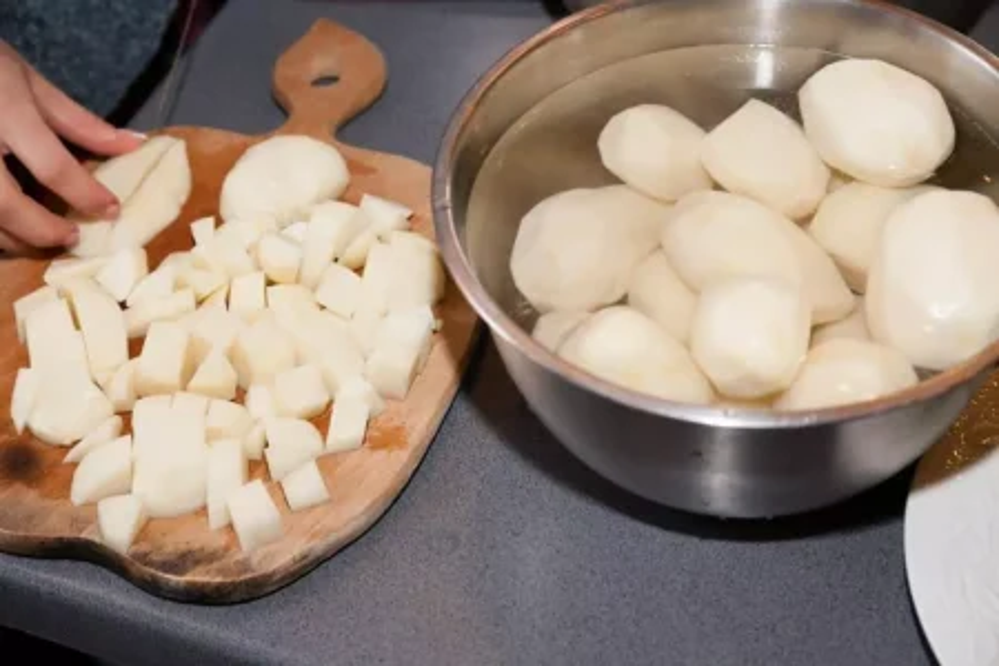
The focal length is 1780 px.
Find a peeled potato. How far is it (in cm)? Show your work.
Location: (751, 249)
Edges: (667, 218), (853, 296)
Apparent span = sqrt((853 - 667)^2 + (296 - 218)^2) = 202 px
Real span: about 9.1 cm
Distance = focal length * real span / apparent span = 1780 * 9.1 / 202 = 80.2 cm
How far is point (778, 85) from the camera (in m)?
0.876
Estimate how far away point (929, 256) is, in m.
0.771
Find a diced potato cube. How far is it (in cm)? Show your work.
Location: (98, 327)
Edges: (83, 280), (114, 369)
Apparent span = sqrt((114 - 83)^2 + (369 - 280)^2) = 94 px
Real span: about 4.9 cm
Distance = focal length * real span / apparent span = 1780 * 4.9 / 94 = 92.8 cm
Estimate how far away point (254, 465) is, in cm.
87.4
